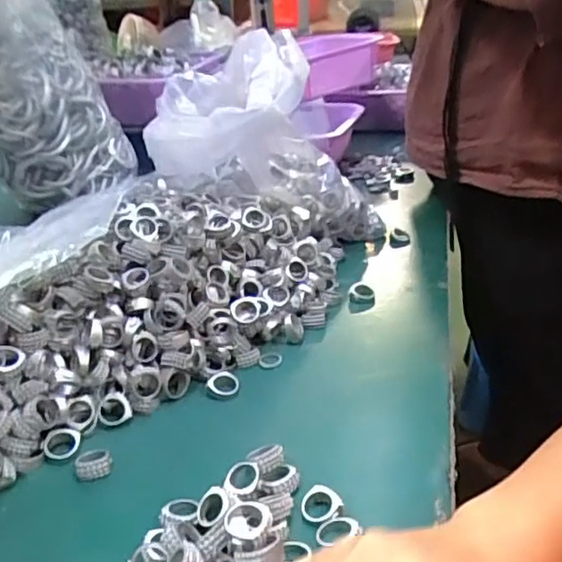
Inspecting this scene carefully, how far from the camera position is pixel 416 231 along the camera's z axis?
0.69 meters

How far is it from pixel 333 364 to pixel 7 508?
25.8 cm

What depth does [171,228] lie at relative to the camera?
52.7 centimetres

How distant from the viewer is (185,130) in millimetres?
595

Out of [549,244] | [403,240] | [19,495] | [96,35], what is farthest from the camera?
[96,35]

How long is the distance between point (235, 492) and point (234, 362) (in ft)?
0.50

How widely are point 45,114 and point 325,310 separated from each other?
45.2cm

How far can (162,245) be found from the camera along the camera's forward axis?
0.50m

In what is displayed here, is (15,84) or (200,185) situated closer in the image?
(200,185)

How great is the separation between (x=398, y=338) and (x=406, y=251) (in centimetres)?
16.2

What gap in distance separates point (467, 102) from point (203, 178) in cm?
28.8

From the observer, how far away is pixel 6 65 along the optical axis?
0.72 m

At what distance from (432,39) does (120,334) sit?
0.45 metres

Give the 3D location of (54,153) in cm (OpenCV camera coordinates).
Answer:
(-28.2, -15.8, 77.4)

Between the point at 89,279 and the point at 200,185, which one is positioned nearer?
the point at 89,279

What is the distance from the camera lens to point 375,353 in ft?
1.68

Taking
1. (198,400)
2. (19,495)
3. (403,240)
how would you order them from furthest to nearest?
1. (403,240)
2. (198,400)
3. (19,495)

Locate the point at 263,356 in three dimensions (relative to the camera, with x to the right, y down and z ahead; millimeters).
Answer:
(-14, 63, 504)

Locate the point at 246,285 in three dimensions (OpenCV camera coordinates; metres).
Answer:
(-0.030, 0.004, 0.535)

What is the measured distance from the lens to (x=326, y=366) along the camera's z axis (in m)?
0.50

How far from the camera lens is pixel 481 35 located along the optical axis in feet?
2.02

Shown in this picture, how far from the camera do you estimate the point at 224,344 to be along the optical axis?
0.49m

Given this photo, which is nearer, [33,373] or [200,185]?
[33,373]
